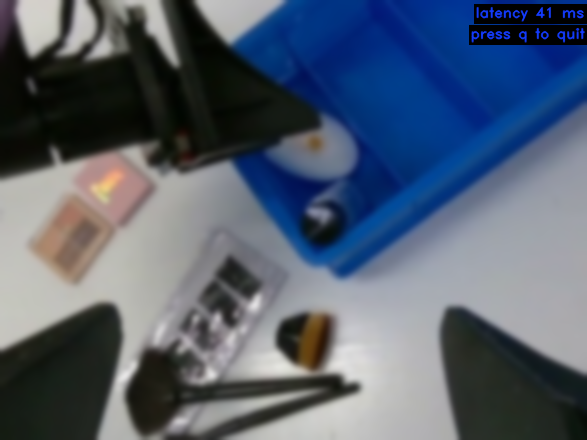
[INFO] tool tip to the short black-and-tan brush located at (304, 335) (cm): 32
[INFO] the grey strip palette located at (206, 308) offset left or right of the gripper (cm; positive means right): -8
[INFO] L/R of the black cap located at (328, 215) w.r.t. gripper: right
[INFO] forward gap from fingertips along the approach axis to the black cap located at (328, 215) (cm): 21
